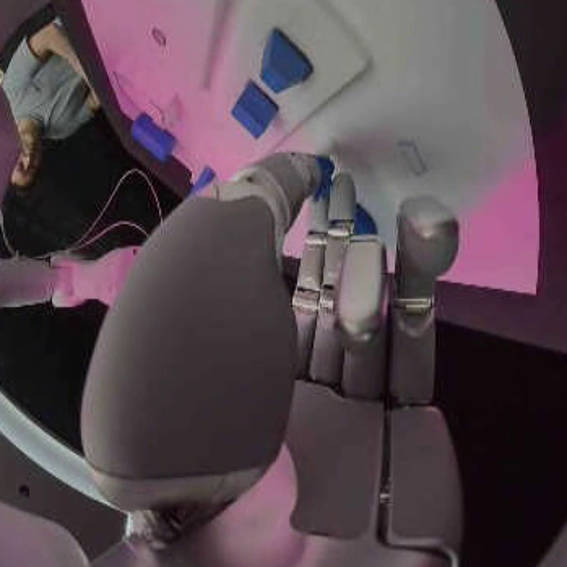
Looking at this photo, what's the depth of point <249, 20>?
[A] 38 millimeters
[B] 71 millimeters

[B] 71 millimeters

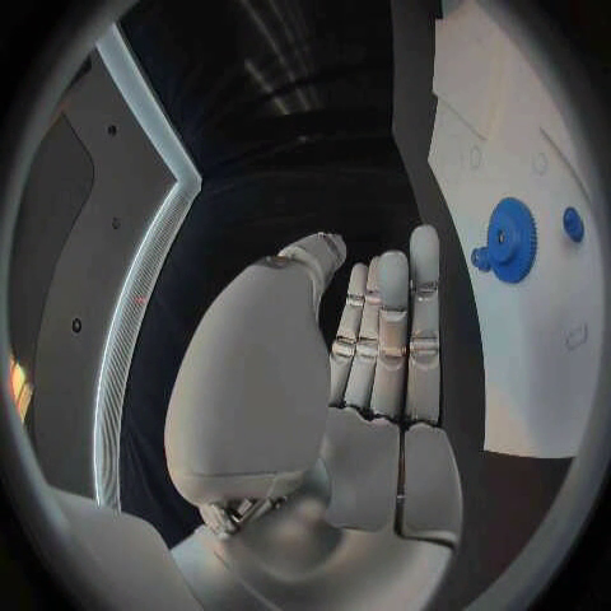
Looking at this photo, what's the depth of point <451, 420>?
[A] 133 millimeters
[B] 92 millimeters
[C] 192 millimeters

[C] 192 millimeters

